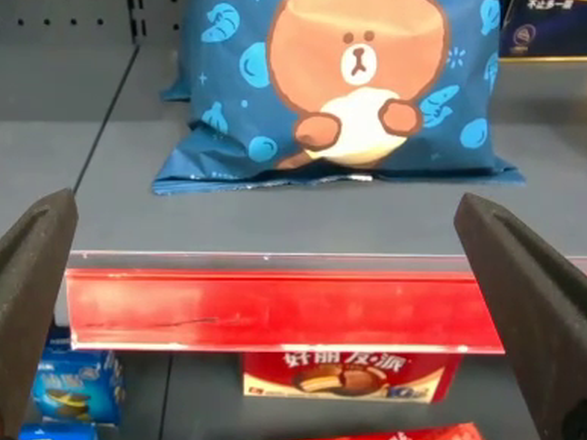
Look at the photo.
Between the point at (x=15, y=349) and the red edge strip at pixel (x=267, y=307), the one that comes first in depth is the point at (x=15, y=349).
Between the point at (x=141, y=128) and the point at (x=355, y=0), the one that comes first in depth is the point at (x=355, y=0).
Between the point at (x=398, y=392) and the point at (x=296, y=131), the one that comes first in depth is the point at (x=296, y=131).
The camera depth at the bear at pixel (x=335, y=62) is eleven inches.
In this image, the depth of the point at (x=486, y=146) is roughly twelve inches.
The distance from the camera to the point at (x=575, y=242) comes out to eleven inches.
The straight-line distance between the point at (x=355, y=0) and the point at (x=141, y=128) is six inches.
